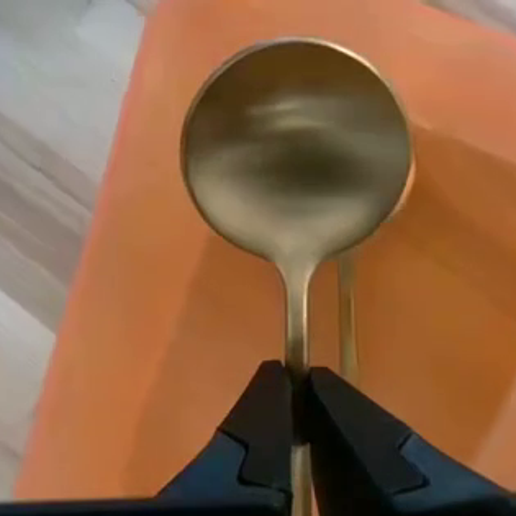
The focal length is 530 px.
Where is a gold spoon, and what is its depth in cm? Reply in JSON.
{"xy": [298, 146], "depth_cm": 9.0}
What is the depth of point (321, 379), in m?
0.096
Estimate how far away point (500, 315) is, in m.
0.161
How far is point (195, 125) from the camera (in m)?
0.090
